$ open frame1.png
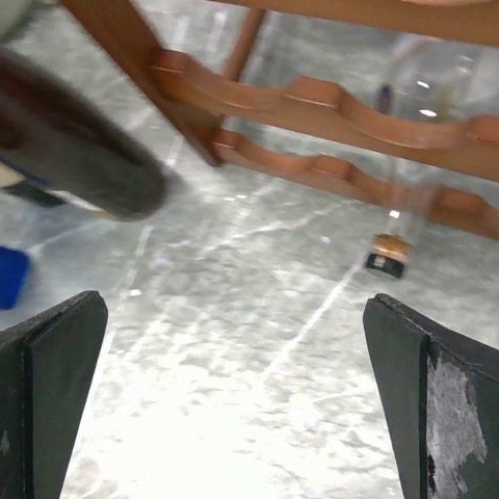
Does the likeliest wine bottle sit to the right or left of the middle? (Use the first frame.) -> left
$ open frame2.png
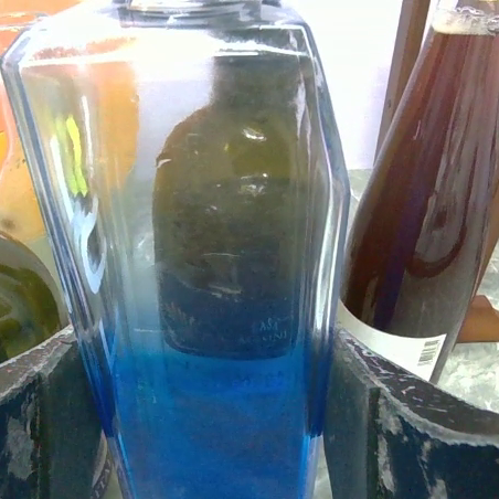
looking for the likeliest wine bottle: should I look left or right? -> right
